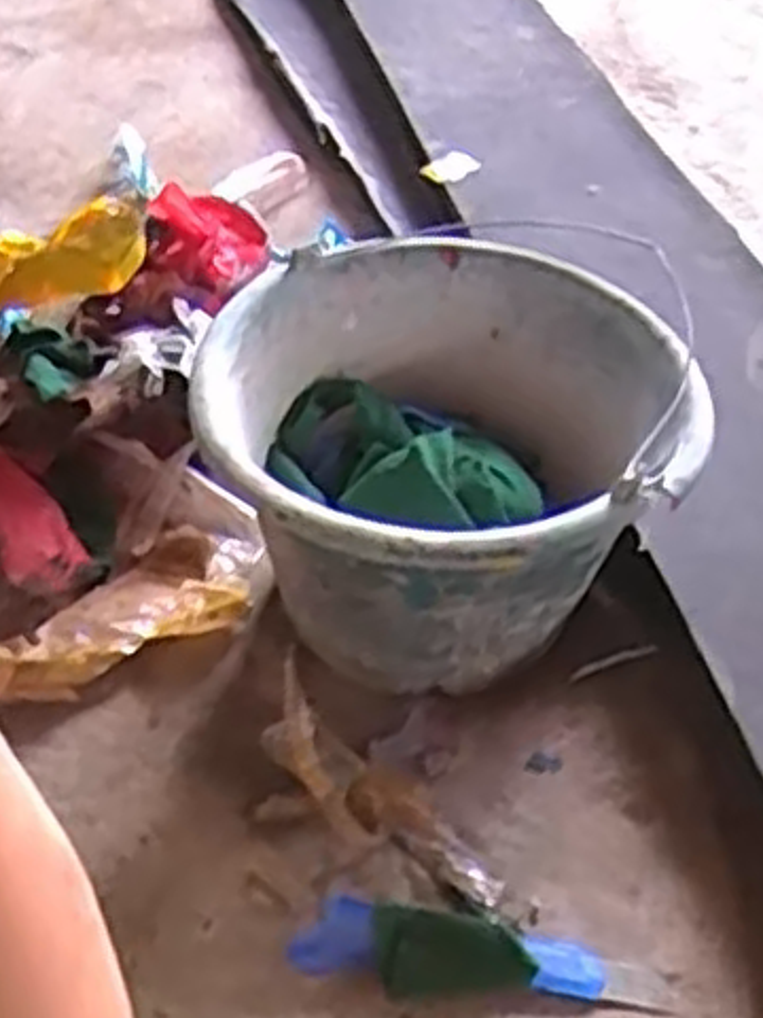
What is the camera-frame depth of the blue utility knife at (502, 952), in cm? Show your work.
Edges: (294, 937), (672, 1002)
Physical size across the view ≈ 16.4 cm
Apparent size = √((672 - 294)² + (1002 - 937)²) = 384 px
Focal length ≈ 1300 px
Depth = focal length · physical size / apparent size = 1300 · 16.4 / 384 = 55.5 cm
